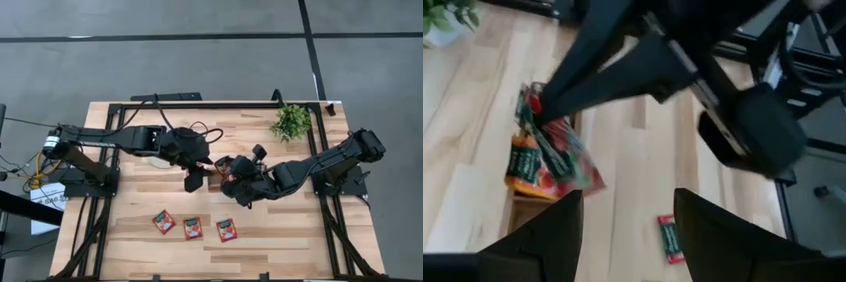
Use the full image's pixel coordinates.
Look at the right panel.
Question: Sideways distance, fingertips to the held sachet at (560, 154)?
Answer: 1.3 inches left

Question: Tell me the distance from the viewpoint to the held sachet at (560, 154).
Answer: 5.5 inches

